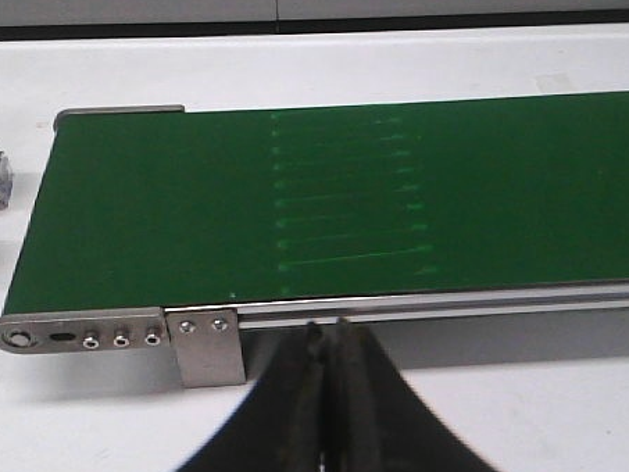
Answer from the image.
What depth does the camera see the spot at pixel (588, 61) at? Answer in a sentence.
It's roughly 579 mm from the lens.

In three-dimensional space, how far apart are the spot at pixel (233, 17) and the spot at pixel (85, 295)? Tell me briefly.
Approximately 350 mm.

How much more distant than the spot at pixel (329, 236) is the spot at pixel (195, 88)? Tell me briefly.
Estimated 195 mm.

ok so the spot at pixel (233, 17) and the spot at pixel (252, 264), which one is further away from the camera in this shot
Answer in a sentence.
The more distant is the spot at pixel (233, 17).

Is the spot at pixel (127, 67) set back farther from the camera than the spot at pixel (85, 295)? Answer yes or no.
Yes

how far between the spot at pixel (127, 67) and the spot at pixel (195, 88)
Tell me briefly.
Roughly 66 mm.

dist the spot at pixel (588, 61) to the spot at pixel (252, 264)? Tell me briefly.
Around 391 mm, point to point.

